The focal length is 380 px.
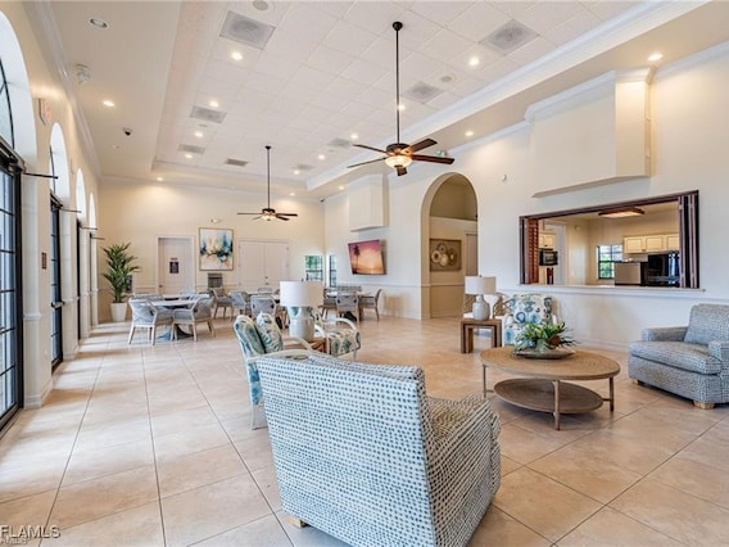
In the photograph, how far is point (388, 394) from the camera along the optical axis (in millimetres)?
1389

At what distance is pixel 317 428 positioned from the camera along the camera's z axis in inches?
65.3

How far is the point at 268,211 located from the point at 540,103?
654cm

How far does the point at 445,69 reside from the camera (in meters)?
5.38

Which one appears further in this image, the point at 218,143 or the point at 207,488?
the point at 218,143

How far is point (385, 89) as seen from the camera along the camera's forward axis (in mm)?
5978

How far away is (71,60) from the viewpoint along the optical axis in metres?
4.64

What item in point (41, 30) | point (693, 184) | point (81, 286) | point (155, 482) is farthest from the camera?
point (81, 286)

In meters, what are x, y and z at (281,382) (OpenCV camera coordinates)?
(-0.37, 0.49, 1.73)

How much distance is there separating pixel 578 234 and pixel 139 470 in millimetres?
10050

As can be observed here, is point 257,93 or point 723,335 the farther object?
point 257,93

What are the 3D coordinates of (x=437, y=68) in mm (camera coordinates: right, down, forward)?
(1044, -2916, 5351)

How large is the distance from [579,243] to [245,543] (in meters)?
9.96

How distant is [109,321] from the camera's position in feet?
33.4

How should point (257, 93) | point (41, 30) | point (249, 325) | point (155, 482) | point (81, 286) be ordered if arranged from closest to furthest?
point (155, 482)
point (249, 325)
point (41, 30)
point (257, 93)
point (81, 286)

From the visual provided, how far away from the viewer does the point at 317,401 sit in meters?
1.61

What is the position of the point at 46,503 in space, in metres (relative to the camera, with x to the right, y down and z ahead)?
(-1.79, 1.30, 2.22)

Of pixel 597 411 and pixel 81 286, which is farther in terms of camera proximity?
pixel 81 286

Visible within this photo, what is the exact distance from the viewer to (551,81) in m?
5.22

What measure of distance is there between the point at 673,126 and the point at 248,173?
31.4 feet

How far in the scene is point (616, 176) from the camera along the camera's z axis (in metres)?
5.10

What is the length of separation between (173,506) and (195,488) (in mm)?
177

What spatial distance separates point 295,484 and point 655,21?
18.6 ft
